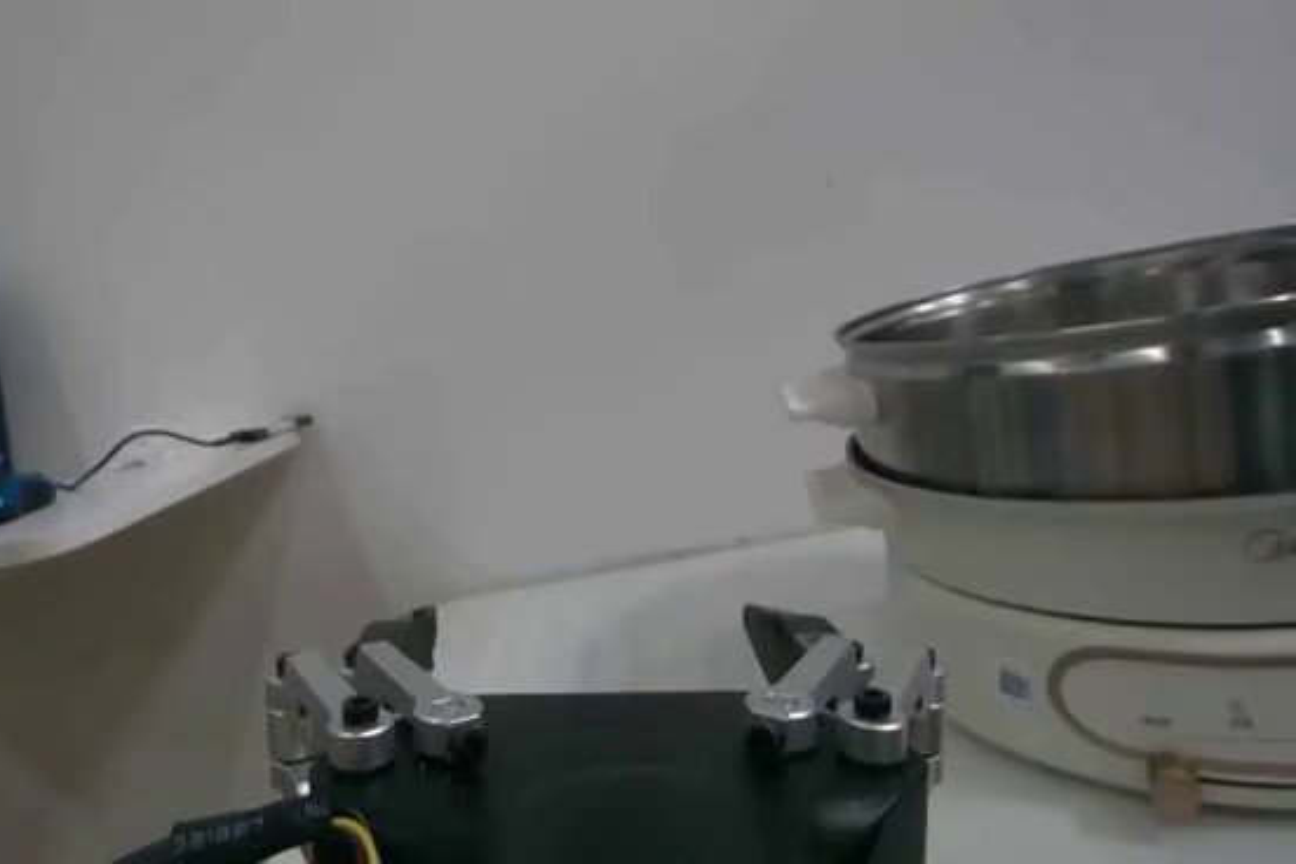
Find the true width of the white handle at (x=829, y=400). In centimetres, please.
4.2

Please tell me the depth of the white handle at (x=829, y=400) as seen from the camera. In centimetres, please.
42.3

